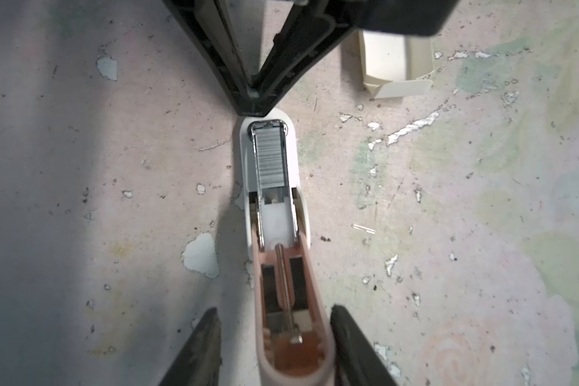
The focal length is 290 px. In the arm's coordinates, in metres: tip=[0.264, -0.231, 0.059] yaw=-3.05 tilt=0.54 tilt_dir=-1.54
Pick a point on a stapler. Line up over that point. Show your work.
Stapler: pixel (276, 216)
Where the gripper would land: (271, 317)
Gap right in the image ≈ 0.004 m
Gap up in the image ≈ 0.027 m
Image right, in the arm's axes = (cos(yaw), sin(yaw)) = (cos(-3.05), sin(-3.05)) = (-0.996, -0.091)
Image up, in the arm's axes = (-sin(yaw), cos(yaw)) = (0.091, -0.996)
Move = gap right × image right + gap up × image up = 0.004 × (-0.996, -0.091) + 0.027 × (0.091, -0.996) = (-0.002, -0.027) m
New position = tip + move = (0.264, -0.231) + (-0.002, -0.027) = (0.262, -0.258) m
Distance to move = √((-0.002)² + (-0.027)²) = 0.027 m
Lined up already (within 0.02 m)? 0.027 ≥ 0.02, so no
